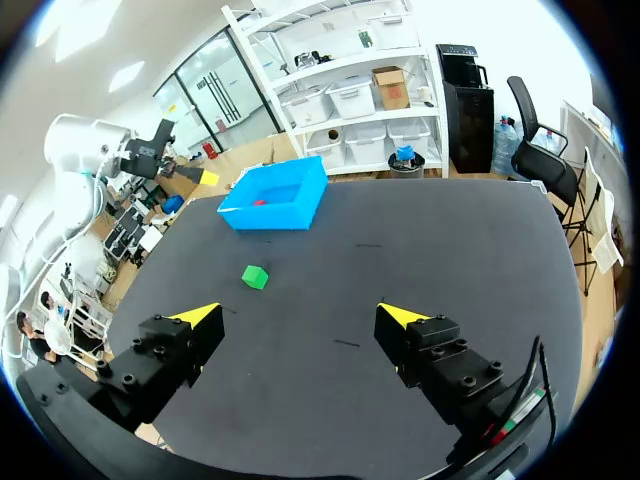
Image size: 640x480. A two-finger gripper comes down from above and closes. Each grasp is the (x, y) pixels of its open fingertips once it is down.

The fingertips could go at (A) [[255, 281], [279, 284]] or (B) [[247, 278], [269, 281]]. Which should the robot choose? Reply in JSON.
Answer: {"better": "B", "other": "finger_hits_object"}

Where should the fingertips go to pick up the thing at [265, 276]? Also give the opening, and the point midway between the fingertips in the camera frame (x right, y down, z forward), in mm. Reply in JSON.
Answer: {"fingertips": [[257, 298], [264, 262]], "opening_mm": 77, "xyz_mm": [-83, 82, 365]}

